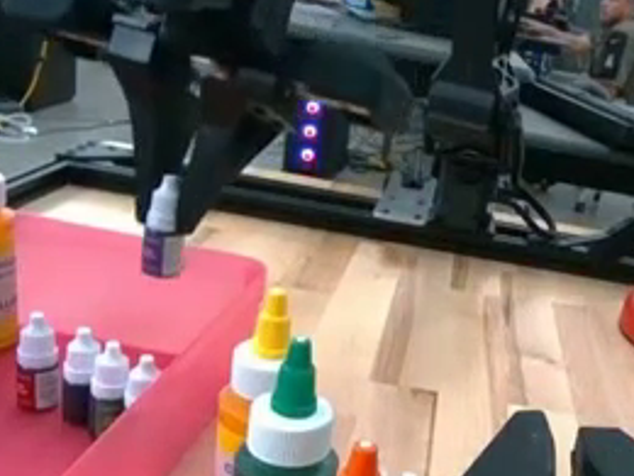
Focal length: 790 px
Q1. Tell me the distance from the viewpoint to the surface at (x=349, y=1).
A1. approx. 134.6 cm

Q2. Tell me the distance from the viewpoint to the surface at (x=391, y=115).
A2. approx. 41.6 cm

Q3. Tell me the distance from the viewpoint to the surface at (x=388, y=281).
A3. approx. 64.3 cm

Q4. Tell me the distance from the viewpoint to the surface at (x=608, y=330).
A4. approx. 59.8 cm

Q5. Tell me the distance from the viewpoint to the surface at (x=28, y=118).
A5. approx. 389.5 cm

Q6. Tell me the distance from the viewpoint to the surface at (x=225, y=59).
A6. approx. 38.7 cm

